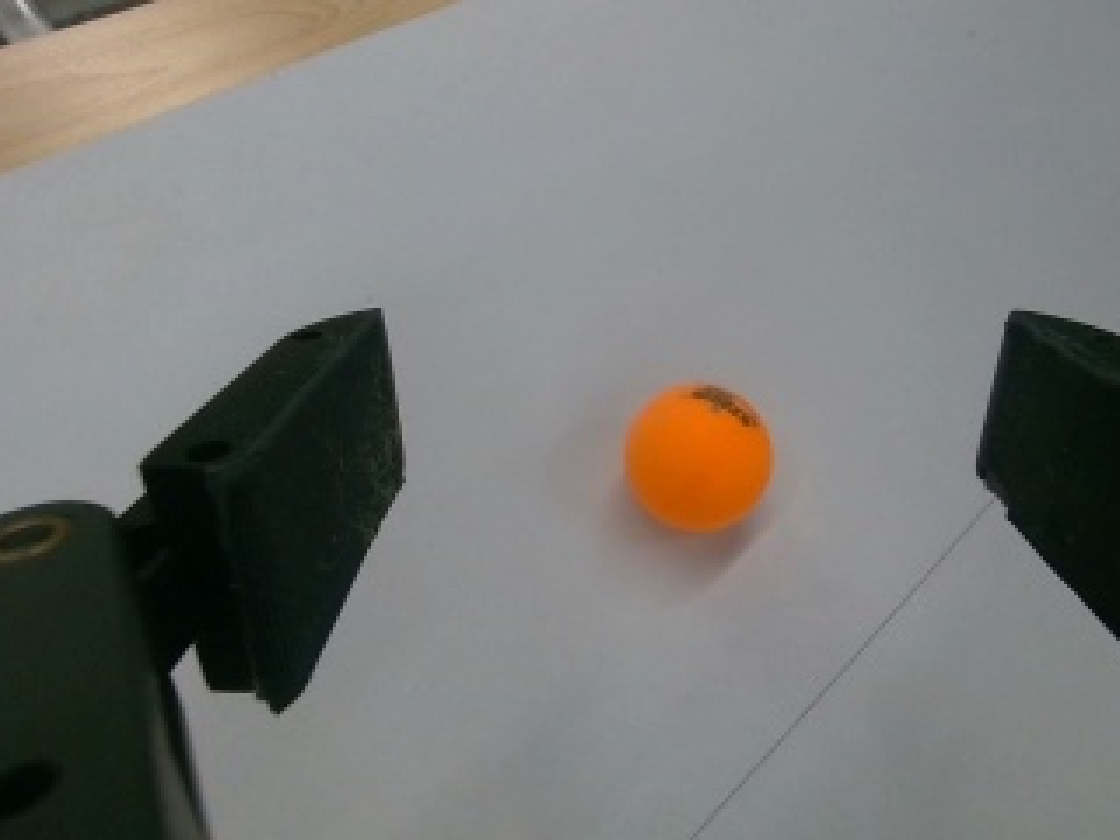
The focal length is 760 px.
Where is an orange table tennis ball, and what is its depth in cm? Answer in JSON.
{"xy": [698, 460], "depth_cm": 19.2}
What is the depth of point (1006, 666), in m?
0.210
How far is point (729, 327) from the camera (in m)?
0.258
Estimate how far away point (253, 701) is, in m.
0.182
